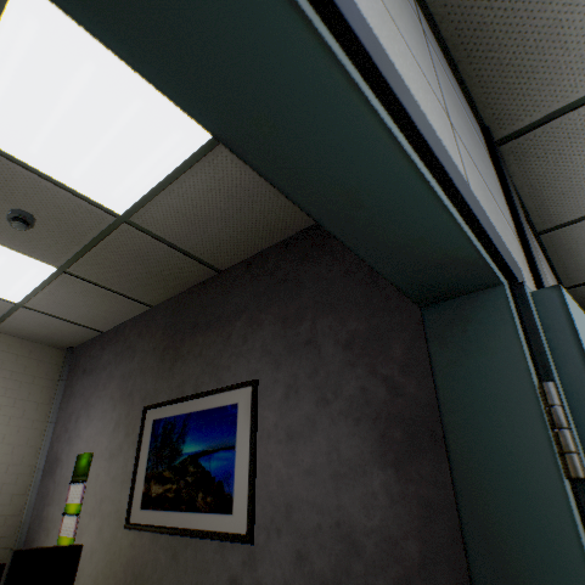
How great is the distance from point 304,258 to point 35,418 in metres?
3.92

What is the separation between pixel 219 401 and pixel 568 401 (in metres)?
2.10

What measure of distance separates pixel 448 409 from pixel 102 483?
3258 millimetres

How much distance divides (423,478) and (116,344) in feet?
10.9

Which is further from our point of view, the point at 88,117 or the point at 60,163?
the point at 60,163

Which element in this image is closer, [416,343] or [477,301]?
[477,301]

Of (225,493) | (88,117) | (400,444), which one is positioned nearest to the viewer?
(400,444)

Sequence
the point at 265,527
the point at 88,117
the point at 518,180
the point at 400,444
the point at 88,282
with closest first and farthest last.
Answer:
the point at 400,444
the point at 88,117
the point at 265,527
the point at 518,180
the point at 88,282

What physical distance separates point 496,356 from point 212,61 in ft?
2.74

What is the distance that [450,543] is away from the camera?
4.97 feet

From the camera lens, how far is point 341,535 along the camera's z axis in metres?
1.77

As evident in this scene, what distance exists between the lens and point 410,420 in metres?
1.78

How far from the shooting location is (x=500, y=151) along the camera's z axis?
2.22 meters

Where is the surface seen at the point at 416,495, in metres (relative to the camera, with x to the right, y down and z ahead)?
(0.51, 0.84, 1.65)

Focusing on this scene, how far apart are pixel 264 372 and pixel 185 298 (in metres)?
1.31

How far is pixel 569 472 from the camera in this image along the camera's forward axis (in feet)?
2.52

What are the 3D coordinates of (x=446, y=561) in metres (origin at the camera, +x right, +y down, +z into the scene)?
(0.57, 1.01, 1.50)

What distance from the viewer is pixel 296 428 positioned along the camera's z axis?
7.03ft

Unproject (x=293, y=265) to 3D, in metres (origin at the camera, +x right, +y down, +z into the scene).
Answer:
(0.00, -0.18, 2.66)

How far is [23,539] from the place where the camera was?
12.0 feet

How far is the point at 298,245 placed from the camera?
271 centimetres

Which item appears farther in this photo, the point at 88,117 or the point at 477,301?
the point at 88,117

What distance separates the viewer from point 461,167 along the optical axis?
1.08 meters
